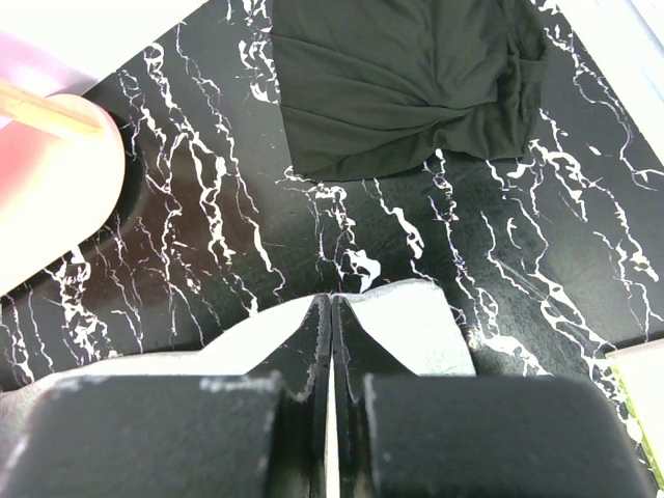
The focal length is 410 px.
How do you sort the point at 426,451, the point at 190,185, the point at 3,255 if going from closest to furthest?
1. the point at 426,451
2. the point at 190,185
3. the point at 3,255

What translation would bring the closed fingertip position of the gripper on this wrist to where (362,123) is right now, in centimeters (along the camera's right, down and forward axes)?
(2.5, -13.1, 20.2)

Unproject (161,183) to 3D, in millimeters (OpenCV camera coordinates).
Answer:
(-199, -80, 461)

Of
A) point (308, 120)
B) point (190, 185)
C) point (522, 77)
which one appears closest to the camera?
point (522, 77)

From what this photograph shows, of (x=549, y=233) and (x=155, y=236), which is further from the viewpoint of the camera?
(x=155, y=236)

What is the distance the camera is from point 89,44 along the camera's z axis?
0.444 metres

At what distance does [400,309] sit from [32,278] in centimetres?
46.5

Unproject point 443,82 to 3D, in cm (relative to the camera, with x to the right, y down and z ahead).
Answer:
(8.8, -14.0, 33.1)

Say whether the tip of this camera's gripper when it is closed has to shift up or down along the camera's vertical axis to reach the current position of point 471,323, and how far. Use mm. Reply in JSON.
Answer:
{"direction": "down", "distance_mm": 42}

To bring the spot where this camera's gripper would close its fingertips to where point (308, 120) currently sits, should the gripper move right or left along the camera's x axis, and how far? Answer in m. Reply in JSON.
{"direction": "left", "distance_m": 0.024}

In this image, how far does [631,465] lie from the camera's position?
0.030m

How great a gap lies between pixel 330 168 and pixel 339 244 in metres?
0.074

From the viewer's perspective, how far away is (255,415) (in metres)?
0.033

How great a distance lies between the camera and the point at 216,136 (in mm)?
444

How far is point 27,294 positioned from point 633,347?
0.656 metres

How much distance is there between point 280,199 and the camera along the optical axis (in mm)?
418

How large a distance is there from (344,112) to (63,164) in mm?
342

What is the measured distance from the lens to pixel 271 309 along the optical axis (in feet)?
1.339

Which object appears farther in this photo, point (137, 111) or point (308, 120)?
point (137, 111)

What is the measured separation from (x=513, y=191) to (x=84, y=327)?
494 millimetres

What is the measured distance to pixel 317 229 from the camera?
0.404 m

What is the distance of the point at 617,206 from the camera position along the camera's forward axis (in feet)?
1.089

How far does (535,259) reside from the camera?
1.139 ft

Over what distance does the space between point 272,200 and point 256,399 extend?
0.397 metres

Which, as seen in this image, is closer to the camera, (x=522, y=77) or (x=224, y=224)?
(x=522, y=77)

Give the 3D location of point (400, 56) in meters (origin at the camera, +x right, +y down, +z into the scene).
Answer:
(0.055, -0.166, 0.340)

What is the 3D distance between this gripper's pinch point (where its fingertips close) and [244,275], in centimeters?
29.1
